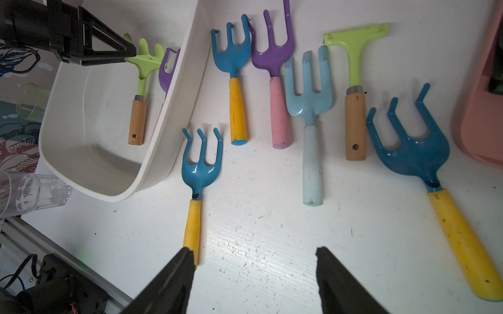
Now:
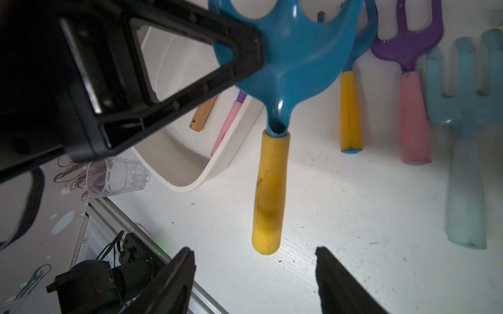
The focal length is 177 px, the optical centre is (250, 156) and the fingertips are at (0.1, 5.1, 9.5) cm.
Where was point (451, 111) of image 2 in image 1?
[299, 105]
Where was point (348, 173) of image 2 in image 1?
[241, 162]
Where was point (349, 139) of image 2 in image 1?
[234, 133]
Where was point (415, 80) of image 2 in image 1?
[277, 83]
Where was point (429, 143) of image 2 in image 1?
[288, 130]
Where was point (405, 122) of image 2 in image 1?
[271, 116]
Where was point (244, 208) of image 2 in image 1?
[162, 207]
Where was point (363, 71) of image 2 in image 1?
[248, 78]
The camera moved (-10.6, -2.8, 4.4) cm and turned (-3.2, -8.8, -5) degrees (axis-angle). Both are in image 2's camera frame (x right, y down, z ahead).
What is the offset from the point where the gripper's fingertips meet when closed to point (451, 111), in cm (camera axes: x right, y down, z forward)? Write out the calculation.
Same point in image 1: (299, 105)
Lens distortion: small
Without the rotation = (299, 105) rotated by (3.2, 8.8, 5) degrees = (336, 97)
Parallax in x = 336 − 451 = -115 px
Pixels from centre = 336 − 250 = 86 px
Depth = (focal length × move right − pixels from centre × move ahead) ÷ parallax = (177 × (-10.6) − 86 × 4.4) ÷ (-115) = (-1876.2 − 378.4) ÷ (-115) = -2254.6 ÷ (-115) = 19.6 cm
Right of the camera ≈ 22.4 cm
Down from the camera ≈ -4.6 cm
From the fingertips = (right, down, depth) − fingertips = (22.4, -4.6, 19.6) − (0.1, 5.1, 9.5) = (22.3, -9.7, 10.1) cm
Between the fingers? no
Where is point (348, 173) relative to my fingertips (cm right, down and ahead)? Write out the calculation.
Same point in image 1: (241, 162)
Lens distortion: small
Without the rotation = (241, 162) rotated by (3.2, 8.8, 5) degrees = (268, 152)
Parallax in x = 268 − 348 = -80 px
Pixels from centre = 268 − 250 = 18 px
Depth = (focal length × move right − pixels from centre × move ahead) ÷ parallax = (177 × (-10.6) − 18 × 4.4) ÷ (-80) = (-1876.2 − 79.2) ÷ (-80) = -1955.4 ÷ (-80) = 24.4 cm
Right of the camera = (x − centre x) × depth ÷ focal length = (348 − 250) × 24.4 ÷ 177 = 13.5 cm
Down from the camera = (y − centre y) × depth ÷ focal length = (173 − 156) × 24.4 ÷ 177 = 2.3 cm
From the fingertips = (right, down, depth) − fingertips = (13.5, 2.3, 24.4) − (0.1, 5.1, 9.5) = (13.4, -2.8, 14.9) cm
Between the fingers? no
